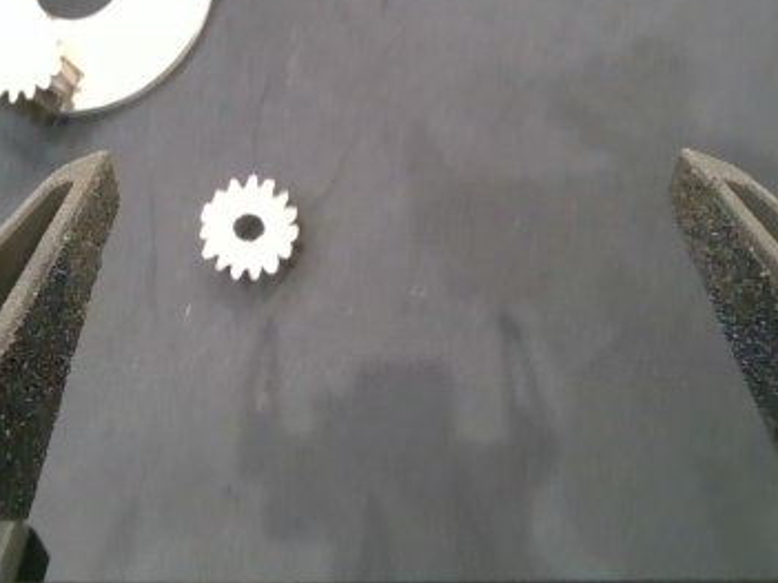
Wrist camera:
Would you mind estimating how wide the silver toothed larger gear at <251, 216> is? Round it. 4 cm
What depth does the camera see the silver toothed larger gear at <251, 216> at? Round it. 31 cm
